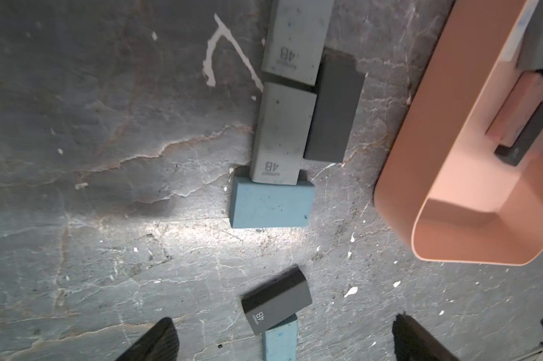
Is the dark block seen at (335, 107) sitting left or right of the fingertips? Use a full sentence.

With respect to the fingers, the dark block seen at (335, 107) is located on the right.

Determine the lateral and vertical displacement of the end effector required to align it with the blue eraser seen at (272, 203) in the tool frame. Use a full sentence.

The sideways and vertical offset from the gripper's axis to the blue eraser seen at (272, 203) is 0.3 inches to the left and 1.0 inches up.

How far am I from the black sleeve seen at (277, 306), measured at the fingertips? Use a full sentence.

Measured at the fingertips, my distance to the black sleeve seen at (277, 306) is 2.8 inches.

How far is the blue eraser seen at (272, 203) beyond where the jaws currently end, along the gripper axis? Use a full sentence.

The approach-axis offset between the TCP and the blue eraser seen at (272, 203) is 2.1 inches.

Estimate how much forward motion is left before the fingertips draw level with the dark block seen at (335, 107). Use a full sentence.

For the fingertips to be even with the dark block seen at (335, 107), the arm must advance 2.6 inches.

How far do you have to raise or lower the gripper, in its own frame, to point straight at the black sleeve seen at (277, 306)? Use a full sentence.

The up/down move of the end effector in its own frame that lines it up with the black sleeve seen at (277, 306) is 1.9 inches down.

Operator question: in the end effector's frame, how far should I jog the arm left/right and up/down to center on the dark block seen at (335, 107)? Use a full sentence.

In the gripper's frame, pointing the fingers straight at the dark block seen at (335, 107) calls for a shift of 1.0 inches to the right and 2.7 inches up.

